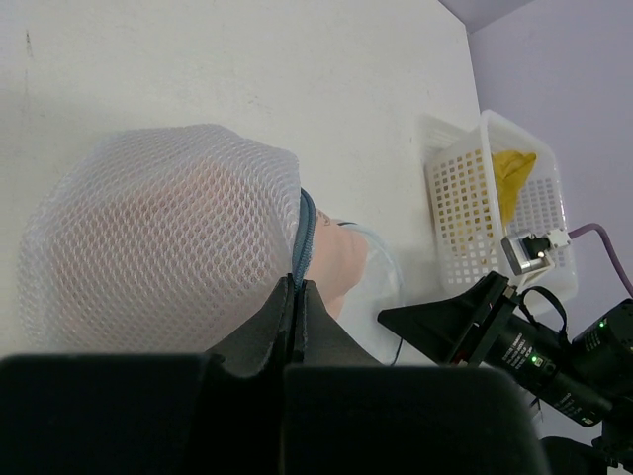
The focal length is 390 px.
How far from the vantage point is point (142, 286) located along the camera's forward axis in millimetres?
174

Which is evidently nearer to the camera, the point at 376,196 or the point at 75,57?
the point at 75,57

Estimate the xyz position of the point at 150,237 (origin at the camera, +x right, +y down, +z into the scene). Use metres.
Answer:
(-0.075, -0.001, 0.176)

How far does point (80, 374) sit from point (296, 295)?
0.093m

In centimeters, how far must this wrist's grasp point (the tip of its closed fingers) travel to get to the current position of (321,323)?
5.2

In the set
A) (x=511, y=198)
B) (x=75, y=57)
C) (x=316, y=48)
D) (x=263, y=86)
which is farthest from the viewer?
(x=511, y=198)

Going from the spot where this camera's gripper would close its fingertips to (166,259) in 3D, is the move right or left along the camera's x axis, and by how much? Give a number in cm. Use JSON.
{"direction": "left", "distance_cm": 6.1}

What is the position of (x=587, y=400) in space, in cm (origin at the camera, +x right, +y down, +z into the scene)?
(22.8, 13.4, 32.0)

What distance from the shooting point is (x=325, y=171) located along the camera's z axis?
0.405 metres

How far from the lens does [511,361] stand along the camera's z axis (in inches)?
13.45

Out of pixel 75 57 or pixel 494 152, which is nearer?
pixel 75 57

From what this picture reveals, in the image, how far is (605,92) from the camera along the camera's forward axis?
65.5 cm

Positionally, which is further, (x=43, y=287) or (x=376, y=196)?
(x=376, y=196)

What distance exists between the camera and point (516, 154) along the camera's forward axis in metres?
0.625

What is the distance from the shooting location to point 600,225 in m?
0.664

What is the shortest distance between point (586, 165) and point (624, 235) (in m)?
0.134

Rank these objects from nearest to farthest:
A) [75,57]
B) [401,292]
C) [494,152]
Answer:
1. [75,57]
2. [401,292]
3. [494,152]

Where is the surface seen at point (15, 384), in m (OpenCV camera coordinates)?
(-0.025, 0.012, 0.032)

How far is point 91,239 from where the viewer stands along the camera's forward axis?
180mm

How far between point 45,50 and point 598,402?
479 millimetres

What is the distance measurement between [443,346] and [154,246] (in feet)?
0.926

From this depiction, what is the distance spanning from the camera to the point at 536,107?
0.730 meters

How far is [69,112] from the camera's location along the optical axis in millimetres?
240

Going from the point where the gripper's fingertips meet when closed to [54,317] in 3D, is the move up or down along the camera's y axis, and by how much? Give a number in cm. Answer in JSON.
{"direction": "down", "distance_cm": 2.0}

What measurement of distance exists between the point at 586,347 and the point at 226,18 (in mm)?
413

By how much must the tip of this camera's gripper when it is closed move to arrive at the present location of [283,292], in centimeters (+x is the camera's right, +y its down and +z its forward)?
(-0.4, -0.1, -2.4)

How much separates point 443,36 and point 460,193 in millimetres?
361
